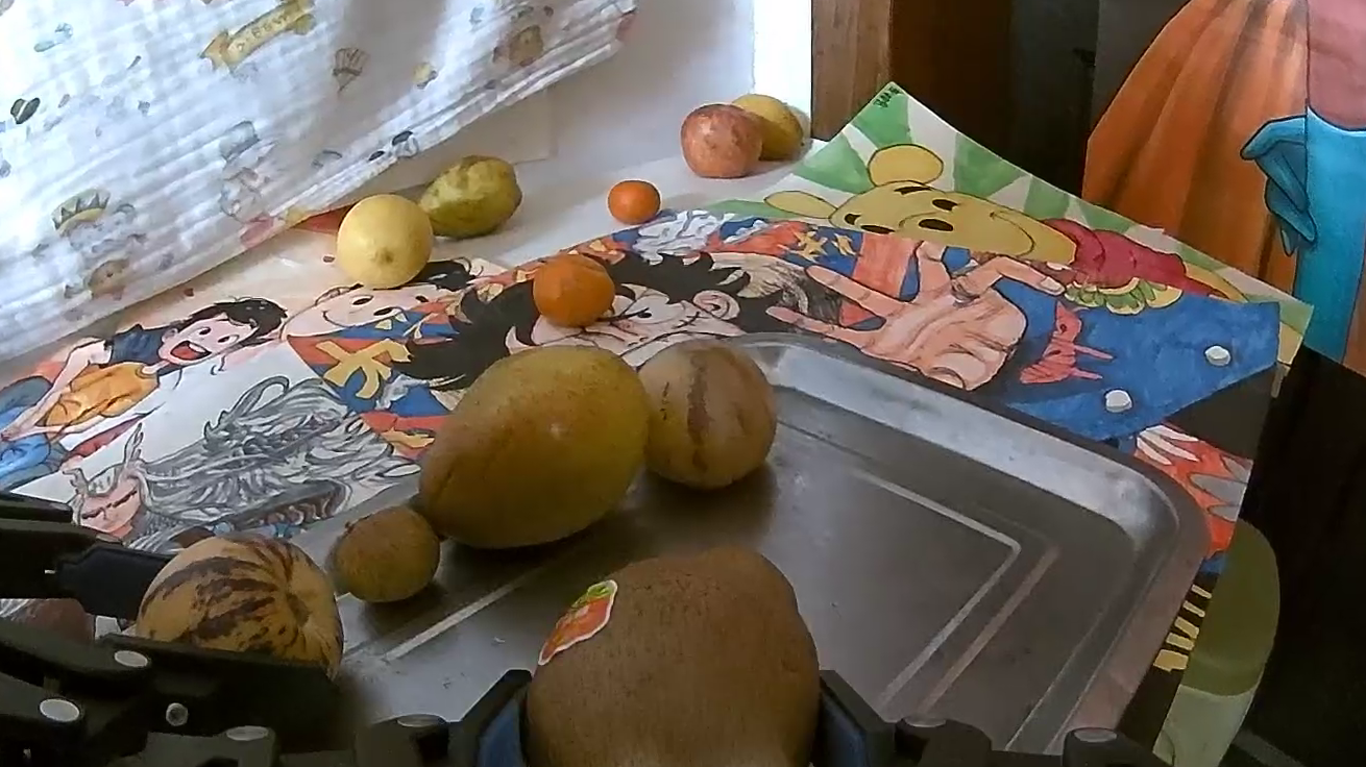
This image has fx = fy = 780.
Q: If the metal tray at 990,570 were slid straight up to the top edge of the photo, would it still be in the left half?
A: No
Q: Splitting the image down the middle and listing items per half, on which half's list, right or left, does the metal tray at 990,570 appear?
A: Right
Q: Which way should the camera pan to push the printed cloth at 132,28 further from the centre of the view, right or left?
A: Right
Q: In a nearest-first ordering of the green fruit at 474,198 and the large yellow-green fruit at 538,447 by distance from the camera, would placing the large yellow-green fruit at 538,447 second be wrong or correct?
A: Wrong
